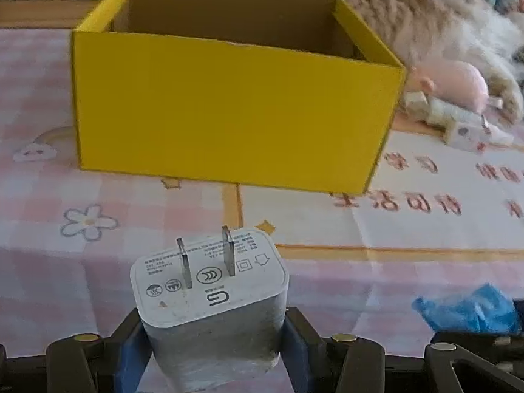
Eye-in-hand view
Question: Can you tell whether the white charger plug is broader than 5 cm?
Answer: No

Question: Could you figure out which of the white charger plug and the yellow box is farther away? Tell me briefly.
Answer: The yellow box is further away.

